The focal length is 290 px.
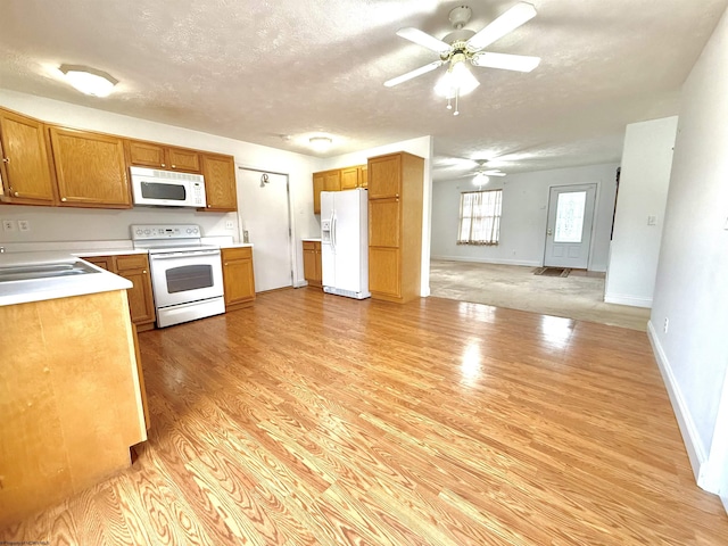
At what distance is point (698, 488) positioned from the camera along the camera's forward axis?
1.31 m

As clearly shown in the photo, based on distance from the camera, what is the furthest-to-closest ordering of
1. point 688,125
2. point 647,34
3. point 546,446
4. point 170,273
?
point 170,273
point 688,125
point 647,34
point 546,446

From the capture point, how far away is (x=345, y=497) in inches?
50.5

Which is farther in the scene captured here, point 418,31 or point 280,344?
point 280,344

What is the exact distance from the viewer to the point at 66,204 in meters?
2.93

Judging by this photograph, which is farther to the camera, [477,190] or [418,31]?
[477,190]

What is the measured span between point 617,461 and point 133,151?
4859mm

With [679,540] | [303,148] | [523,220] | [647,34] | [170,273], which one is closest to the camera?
[679,540]

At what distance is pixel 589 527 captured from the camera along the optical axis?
114 centimetres

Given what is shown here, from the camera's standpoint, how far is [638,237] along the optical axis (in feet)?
13.1

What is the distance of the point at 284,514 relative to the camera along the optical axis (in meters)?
1.21

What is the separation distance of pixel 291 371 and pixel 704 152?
3.30m

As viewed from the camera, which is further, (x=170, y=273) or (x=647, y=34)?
(x=170, y=273)

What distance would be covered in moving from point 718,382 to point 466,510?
4.29 ft

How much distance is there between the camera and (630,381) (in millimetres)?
2184

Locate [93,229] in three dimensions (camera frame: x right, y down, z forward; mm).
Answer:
(-3076, -499, 3301)

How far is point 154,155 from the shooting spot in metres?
3.42

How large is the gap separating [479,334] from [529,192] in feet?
20.6

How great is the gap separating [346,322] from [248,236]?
94.1 inches

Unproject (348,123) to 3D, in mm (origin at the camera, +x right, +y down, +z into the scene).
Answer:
(-200, -1948, 3775)

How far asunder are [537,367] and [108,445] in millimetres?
2838

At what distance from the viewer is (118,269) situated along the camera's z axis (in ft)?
9.98

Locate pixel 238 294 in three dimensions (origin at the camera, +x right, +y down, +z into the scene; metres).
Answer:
(-1.77, 0.30, 4.09)
